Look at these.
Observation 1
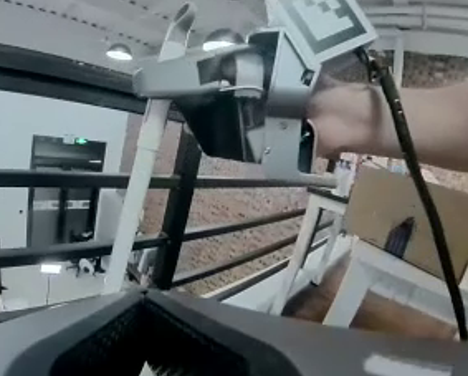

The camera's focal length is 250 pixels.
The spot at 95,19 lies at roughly 4218 mm from the camera.
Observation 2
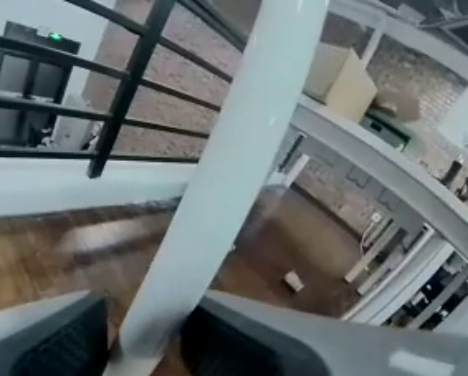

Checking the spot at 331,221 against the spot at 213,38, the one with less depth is the spot at 331,221.
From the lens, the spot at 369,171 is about 605 mm away.
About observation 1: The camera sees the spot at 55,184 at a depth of 407 mm.
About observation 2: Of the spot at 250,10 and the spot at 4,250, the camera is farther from the spot at 250,10.
